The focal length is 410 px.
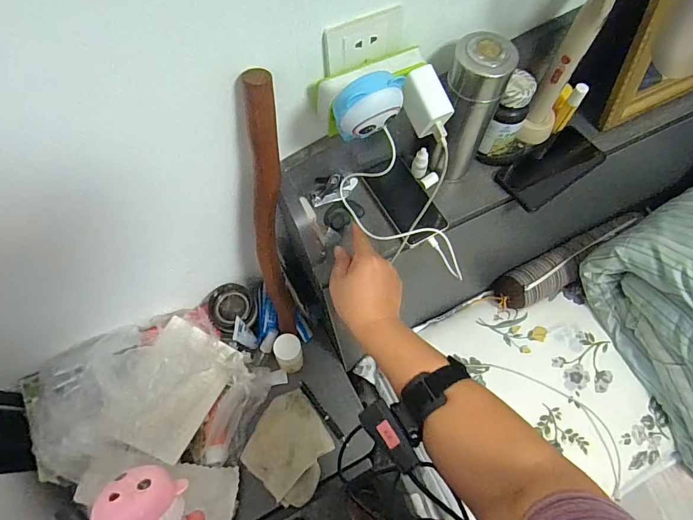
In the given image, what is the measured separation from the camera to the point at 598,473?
0.681 m

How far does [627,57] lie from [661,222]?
335mm

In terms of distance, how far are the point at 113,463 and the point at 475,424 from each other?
1.898 feet

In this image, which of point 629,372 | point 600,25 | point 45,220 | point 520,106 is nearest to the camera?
point 600,25

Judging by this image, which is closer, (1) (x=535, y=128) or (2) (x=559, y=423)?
(1) (x=535, y=128)

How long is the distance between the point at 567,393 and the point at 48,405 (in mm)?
866

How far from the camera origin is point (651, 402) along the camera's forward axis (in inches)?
29.04

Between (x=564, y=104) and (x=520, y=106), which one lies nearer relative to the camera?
(x=520, y=106)

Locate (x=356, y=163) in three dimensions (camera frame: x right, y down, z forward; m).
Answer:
(0.016, -0.138, 0.589)

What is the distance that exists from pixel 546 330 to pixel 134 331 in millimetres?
743

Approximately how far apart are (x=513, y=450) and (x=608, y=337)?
1.865ft

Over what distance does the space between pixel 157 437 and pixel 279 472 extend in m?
0.204

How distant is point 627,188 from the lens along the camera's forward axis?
806 mm

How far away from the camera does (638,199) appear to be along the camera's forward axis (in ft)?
2.688

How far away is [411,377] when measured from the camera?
39.2 cm

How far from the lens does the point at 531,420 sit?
702 millimetres

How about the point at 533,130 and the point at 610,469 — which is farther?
the point at 610,469

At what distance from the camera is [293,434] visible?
70.9 centimetres

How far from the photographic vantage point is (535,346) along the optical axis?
0.753 m

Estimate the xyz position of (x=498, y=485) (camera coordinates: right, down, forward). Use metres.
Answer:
(0.121, 0.178, 0.318)

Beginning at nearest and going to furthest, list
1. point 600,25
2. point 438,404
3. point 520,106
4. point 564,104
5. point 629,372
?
point 438,404, point 600,25, point 520,106, point 564,104, point 629,372

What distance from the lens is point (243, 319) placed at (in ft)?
2.372

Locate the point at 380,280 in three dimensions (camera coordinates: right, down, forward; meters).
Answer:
(0.038, 0.022, 0.446)
